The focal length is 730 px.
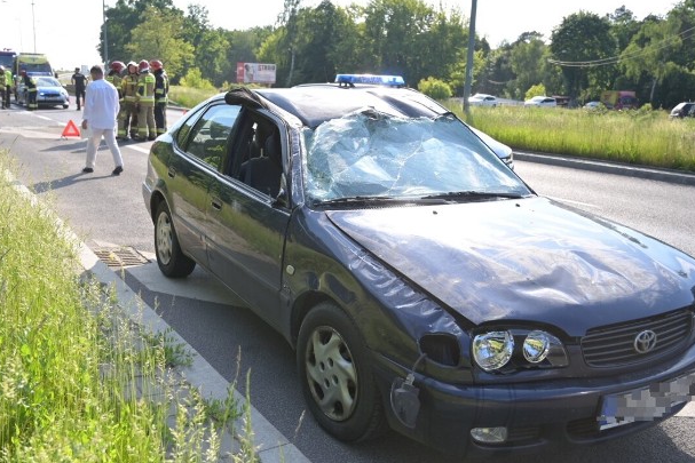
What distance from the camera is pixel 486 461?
341cm

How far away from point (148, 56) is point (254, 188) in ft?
218

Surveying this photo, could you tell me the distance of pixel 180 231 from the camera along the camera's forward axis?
18.3ft

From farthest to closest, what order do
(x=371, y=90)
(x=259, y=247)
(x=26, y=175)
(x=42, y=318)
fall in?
(x=26, y=175), (x=371, y=90), (x=259, y=247), (x=42, y=318)

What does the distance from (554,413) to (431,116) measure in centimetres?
254

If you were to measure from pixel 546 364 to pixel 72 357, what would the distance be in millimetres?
1933

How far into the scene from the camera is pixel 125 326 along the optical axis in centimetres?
305

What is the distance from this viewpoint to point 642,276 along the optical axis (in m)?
3.29

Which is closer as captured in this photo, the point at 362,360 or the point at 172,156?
the point at 362,360

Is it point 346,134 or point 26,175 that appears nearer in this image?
point 346,134

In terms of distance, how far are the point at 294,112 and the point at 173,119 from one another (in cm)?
2481

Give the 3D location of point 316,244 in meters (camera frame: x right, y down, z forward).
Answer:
(-0.15, 0.06, 3.54)

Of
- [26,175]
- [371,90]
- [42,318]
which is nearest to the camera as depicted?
[42,318]

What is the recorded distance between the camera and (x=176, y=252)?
580cm

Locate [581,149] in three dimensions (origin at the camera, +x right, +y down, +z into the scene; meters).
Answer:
(5.33, -1.88, 17.16)

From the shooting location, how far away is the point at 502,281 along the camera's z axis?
3.05 meters

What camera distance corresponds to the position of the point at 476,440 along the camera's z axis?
285cm

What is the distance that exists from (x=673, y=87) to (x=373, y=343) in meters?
83.2

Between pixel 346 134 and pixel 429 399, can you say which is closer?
pixel 429 399

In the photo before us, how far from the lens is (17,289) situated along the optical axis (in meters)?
3.74

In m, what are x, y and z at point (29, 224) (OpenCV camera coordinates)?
(-2.31, -0.05, 5.21)

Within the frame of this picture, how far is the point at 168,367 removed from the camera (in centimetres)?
402

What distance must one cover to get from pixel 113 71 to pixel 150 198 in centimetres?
1351
